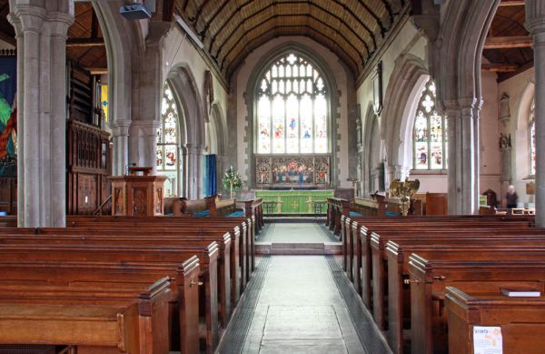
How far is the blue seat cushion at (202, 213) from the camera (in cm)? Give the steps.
Edge pixels: (192, 214), (210, 213)
Real size: about 34.8 cm
Apparent size = sqrt((210 - 192)^2 + (214 - 213)^2) = 18 px
Focal length: about 480 px
Depth = focal length * real size / apparent size = 480 * 34.8 / 18 = 928.0 cm
